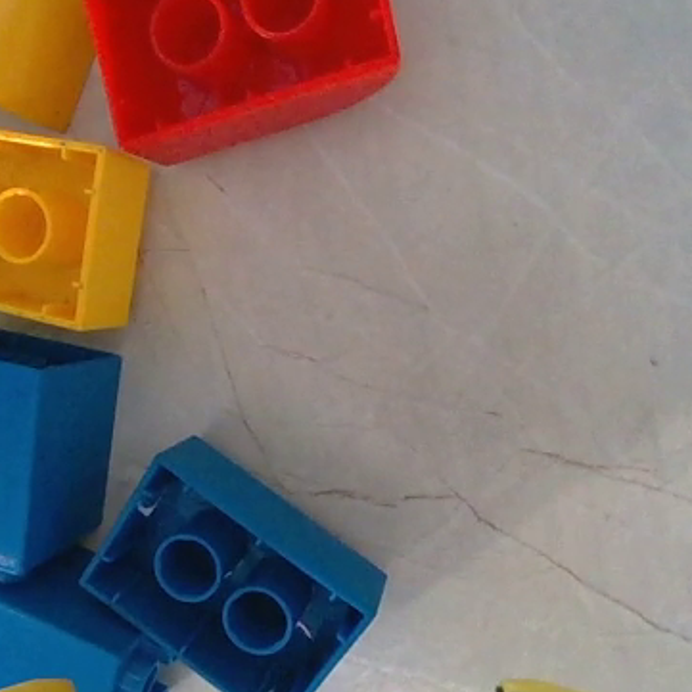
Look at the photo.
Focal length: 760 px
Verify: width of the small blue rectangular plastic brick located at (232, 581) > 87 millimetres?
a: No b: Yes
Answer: a
